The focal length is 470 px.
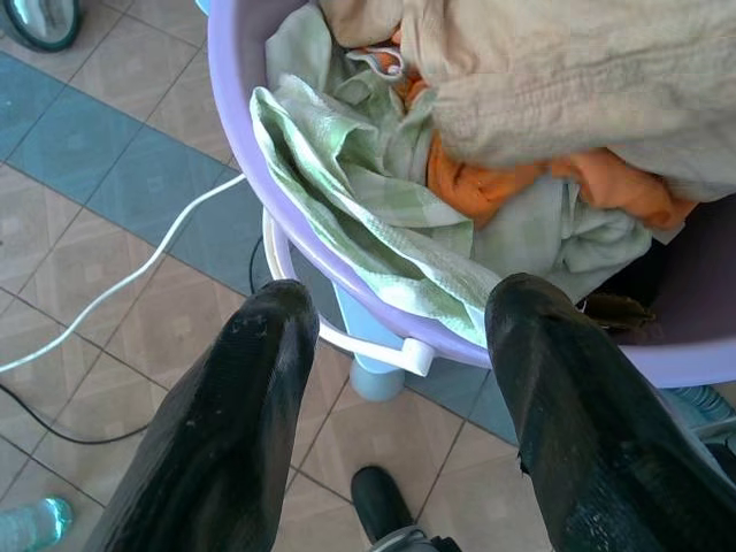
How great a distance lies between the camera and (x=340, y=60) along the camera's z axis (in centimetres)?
25.1

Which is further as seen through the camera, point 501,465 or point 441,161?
point 501,465

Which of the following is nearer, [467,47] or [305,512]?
[467,47]

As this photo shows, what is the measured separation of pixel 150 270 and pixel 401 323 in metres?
0.770

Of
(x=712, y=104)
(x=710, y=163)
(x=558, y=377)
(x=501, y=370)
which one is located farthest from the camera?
(x=710, y=163)

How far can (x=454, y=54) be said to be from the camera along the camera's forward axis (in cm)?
19.5

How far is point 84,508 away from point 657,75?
3.042 feet

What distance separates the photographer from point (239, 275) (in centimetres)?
82.0

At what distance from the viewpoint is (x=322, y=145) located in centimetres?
17.1

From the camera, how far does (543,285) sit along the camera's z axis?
0.307ft

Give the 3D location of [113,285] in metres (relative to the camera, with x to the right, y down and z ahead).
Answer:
(-0.460, 0.015, 0.828)

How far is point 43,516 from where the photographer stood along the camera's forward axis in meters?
0.701

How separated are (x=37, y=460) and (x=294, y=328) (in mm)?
920

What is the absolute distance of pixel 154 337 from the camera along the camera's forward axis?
80.5 cm

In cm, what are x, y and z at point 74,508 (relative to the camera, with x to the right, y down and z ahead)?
(-47.9, 37.4, 75.0)

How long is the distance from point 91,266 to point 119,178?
17.2cm

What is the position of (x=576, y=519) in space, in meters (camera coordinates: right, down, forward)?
(0.030, 0.035, 0.067)

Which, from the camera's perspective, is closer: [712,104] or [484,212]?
[712,104]

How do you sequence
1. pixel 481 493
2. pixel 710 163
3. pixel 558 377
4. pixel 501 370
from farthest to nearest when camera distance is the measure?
pixel 481 493, pixel 710 163, pixel 501 370, pixel 558 377

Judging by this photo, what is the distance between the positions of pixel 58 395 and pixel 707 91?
0.943 metres

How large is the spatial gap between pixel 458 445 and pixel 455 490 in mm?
67

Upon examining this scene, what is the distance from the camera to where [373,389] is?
70.3 cm

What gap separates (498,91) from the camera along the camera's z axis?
7.25 inches
